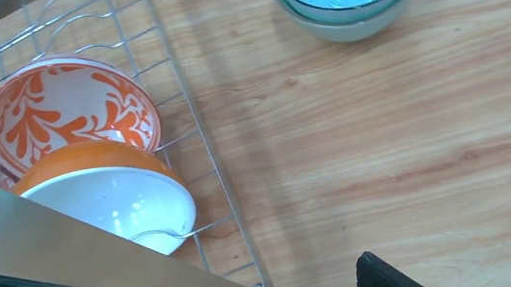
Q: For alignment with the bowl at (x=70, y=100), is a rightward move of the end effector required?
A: nope
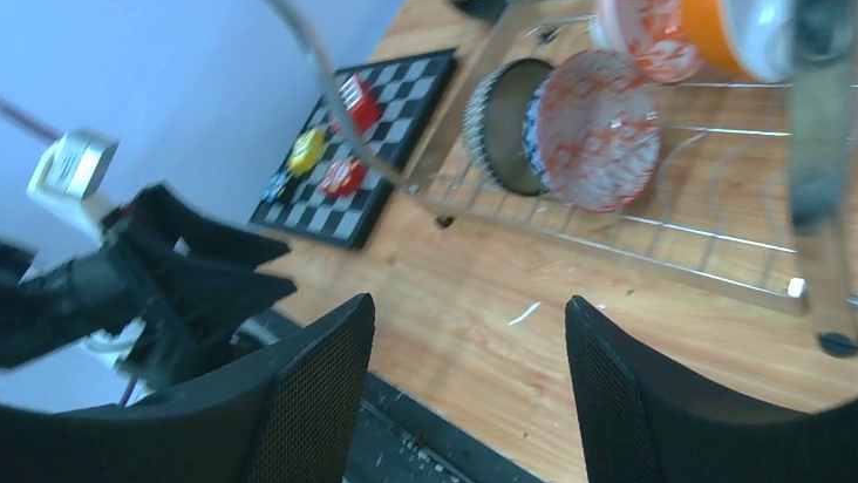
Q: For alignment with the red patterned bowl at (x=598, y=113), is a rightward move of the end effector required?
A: yep
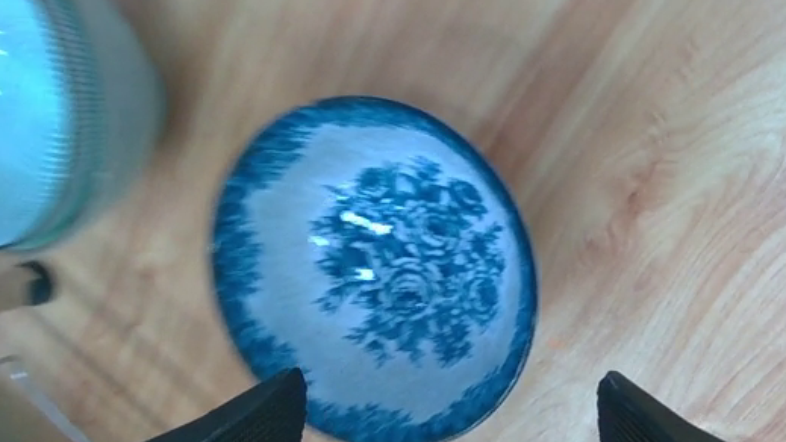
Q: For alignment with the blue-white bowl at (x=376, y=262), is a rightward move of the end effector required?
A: nope
